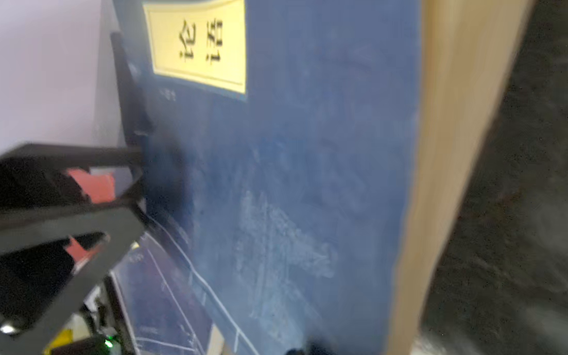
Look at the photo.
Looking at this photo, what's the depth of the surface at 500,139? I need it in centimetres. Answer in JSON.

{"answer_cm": 8.7}

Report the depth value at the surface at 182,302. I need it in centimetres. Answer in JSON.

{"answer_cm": 23.6}

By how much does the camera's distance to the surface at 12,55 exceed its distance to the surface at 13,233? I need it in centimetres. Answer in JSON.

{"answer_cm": 36.2}

